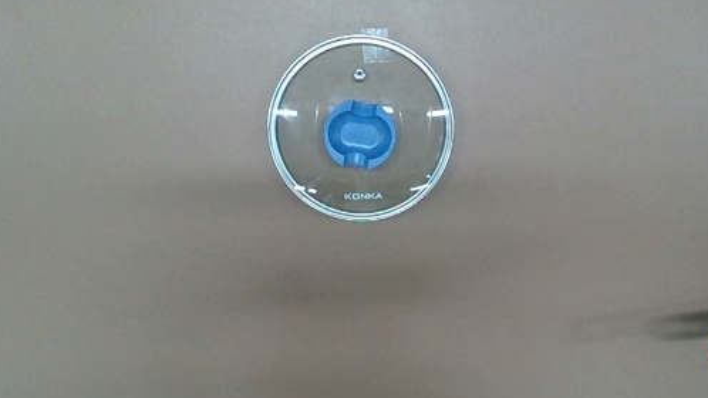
how wide is the lid, more than 200 millimeters? Reply YES or NO.
NO
